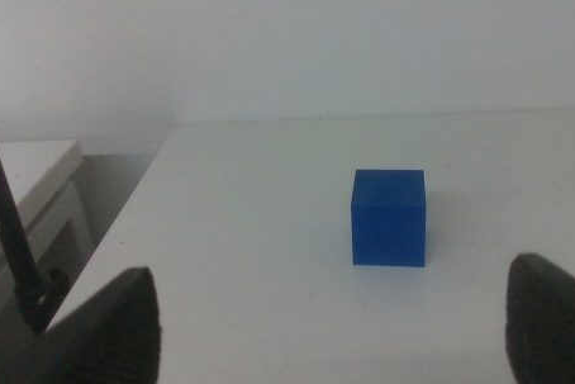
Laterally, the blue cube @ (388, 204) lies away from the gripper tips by 0.043 meters right.
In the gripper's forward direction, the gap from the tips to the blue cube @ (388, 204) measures 0.248 meters.
